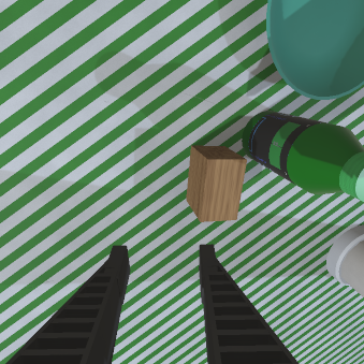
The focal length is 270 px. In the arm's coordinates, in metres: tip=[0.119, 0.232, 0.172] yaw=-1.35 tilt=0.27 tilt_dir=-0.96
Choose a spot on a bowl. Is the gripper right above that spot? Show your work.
Bowl: at (333, 29)
Spot straight below the gripper: (136, 171)
Gap right in the picture ≈ 0.195 m
Gap up in the picture ≈ 0.125 m
Picture right, in the arm's axes = (cos(yaw), sin(yaw)) = (cos(-1.35), sin(-1.35)) = (0.219, -0.976)
Picture up, in the arm's axes = (-sin(yaw), cos(yaw)) = (0.976, 0.219)
Move = gap right × picture right + gap up × picture up = 0.195 × (0.219, -0.976) + 0.125 × (0.976, 0.219) = (0.165, -0.163) m
Target = tip + move = (0.119, 0.232) + (0.165, -0.163) = (0.284, 0.069) m
Length of the move = √(0.165² + (-0.163)²) = 0.232 m
Lined up (within 0.02 m)? 0.232 ≥ 0.02, so no
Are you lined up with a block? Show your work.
Block: at (215, 183)
Spot straight below the gripper: (136, 171)
Gap right in the picture ≈ 0.062 m
Gap up in the picture ≈ -0.001 m
Picture right, in the arm's axes = (cos(yaw), sin(yaw)) = (cos(-1.35), sin(-1.35)) = (0.219, -0.976)
Picture up, in the arm's axes = (-sin(yaw), cos(yaw)) = (0.976, 0.219)
Move = gap right × picture right + gap up × picture up = 0.062 × (0.219, -0.976) + (-0.001) × (0.976, 0.219) = (0.013, -0.061) m
Target = tip + move = (0.119, 0.232) + (0.013, -0.061) = (0.132, 0.171) m
Length of the move = √(0.013² + (-0.061)²) = 0.062 m
Lined up (within 0.02 m)? 0.062 ≥ 0.02, so no
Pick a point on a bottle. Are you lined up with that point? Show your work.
Bottle: at (317, 156)
Spot straight below the gripper: (136, 171)
Gap right in the picture ≈ 0.116 m
Gap up in the picture ≈ 0.033 m
Picture right, in the arm's axes = (cos(yaw), sin(yaw)) = (cos(-1.35), sin(-1.35)) = (0.219, -0.976)
Picture up, in the arm's axes = (-sin(yaw), cos(yaw)) = (0.976, 0.219)
Move = gap right × picture right + gap up × picture up = 0.116 × (0.219, -0.976) + 0.033 × (0.976, 0.219) = (0.058, -0.106) m
Target = tip + move = (0.119, 0.232) + (0.058, -0.106) = (0.177, 0.126) m
Length of the move = √(0.058² + (-0.106)²) = 0.121 m
Lined up (within 0.02 m)? 0.121 ≥ 0.02, so no
